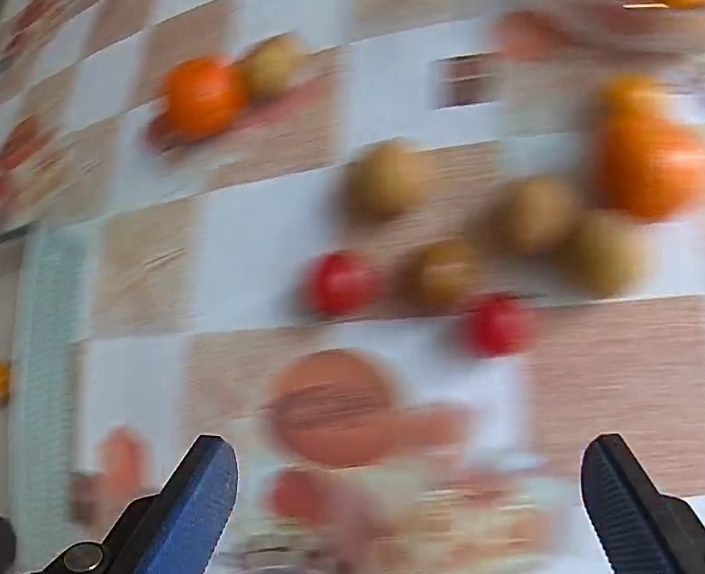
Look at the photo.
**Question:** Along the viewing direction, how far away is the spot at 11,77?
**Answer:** around 37.2 cm

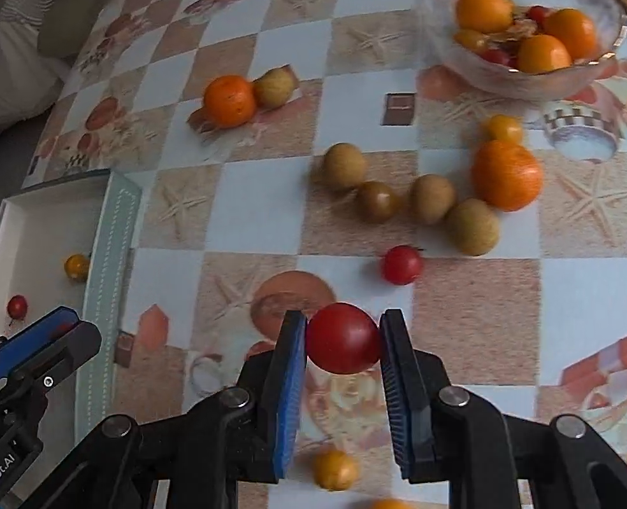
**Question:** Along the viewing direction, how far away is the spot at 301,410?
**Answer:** around 19.9 cm

